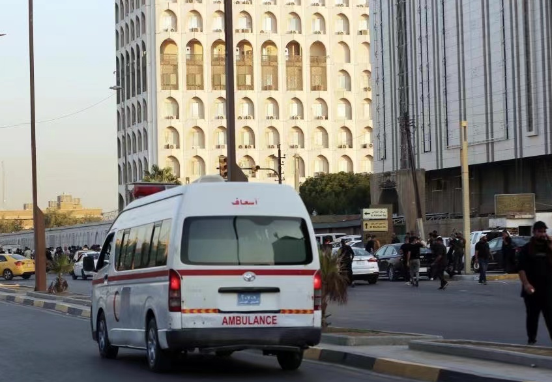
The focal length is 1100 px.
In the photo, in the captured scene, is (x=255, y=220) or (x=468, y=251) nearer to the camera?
(x=255, y=220)

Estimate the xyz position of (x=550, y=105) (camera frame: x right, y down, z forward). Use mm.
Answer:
(18980, -5883, 75770)

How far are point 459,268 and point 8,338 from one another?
88.8 feet

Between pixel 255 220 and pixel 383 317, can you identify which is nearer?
pixel 255 220

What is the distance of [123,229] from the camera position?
1518 cm

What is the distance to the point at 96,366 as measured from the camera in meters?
14.1

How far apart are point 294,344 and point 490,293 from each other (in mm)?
19209

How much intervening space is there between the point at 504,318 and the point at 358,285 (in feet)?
60.4

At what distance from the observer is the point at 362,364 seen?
1339cm

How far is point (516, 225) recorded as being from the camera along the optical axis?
224ft

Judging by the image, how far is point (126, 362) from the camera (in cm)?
1472

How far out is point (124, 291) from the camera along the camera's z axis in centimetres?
1444

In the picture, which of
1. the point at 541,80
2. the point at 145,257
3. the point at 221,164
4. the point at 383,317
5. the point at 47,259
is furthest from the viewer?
the point at 541,80

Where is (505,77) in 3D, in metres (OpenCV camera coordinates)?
(16.61, -8.24, 79.33)

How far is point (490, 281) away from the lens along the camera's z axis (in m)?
38.8

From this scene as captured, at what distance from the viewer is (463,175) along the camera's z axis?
153 feet

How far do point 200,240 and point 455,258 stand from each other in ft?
104

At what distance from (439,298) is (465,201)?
1748 centimetres

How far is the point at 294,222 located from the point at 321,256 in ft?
13.1

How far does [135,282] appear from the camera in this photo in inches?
543

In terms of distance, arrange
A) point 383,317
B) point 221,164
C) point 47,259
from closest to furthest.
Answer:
point 383,317 < point 221,164 < point 47,259

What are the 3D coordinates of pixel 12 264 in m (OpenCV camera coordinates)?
(-14.43, 4.05, 60.21)

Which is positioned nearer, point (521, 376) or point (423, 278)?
point (521, 376)
